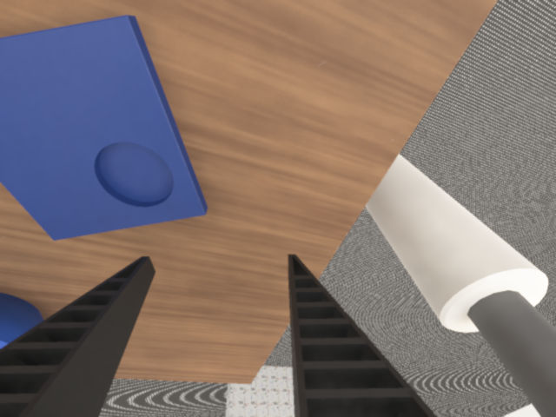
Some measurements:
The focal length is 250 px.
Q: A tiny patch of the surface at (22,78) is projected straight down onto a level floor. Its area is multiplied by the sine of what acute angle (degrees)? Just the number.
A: 90
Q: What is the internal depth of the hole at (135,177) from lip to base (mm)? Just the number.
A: 5
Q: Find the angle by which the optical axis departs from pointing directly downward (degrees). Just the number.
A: 35
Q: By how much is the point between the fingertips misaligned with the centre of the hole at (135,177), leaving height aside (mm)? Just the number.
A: 55
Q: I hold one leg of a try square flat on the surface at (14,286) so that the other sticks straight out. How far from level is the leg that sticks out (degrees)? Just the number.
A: 90
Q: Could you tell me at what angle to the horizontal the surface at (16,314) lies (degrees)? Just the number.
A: 57
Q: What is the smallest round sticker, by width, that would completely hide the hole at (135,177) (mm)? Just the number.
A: 39
